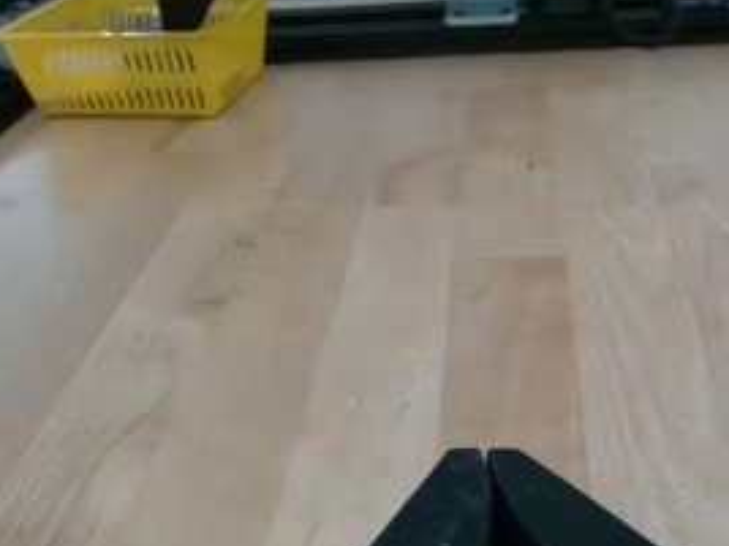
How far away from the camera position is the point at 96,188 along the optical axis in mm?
486

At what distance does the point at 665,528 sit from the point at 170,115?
0.42m

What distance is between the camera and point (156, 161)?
0.51 meters

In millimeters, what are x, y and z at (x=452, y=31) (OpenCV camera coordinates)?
(62, -167, 619)

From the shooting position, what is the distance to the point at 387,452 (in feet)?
0.93

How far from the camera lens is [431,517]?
0.08m

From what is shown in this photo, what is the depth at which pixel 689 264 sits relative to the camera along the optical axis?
36.3cm

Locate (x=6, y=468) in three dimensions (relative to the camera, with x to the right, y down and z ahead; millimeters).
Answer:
(-119, 66, 295)

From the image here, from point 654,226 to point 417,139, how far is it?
0.16m

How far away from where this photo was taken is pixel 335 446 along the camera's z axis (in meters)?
0.29

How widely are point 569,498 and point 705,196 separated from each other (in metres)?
0.36

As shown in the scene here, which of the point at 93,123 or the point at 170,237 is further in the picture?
the point at 93,123

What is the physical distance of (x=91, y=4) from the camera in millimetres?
635

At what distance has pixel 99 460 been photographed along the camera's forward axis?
29.4 centimetres

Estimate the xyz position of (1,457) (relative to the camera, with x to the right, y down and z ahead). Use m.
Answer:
(-0.123, 0.063, 0.299)

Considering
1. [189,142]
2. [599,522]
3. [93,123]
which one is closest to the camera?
[599,522]

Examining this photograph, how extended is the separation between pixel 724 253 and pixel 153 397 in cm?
23.9

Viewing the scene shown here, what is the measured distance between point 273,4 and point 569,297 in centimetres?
43.3

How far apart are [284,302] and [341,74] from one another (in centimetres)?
28.5

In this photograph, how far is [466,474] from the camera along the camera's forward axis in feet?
0.31

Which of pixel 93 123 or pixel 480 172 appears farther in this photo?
pixel 93 123

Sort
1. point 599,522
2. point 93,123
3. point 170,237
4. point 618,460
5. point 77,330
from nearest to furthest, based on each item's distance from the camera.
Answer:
1. point 599,522
2. point 618,460
3. point 77,330
4. point 170,237
5. point 93,123

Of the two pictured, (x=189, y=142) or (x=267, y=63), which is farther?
(x=267, y=63)
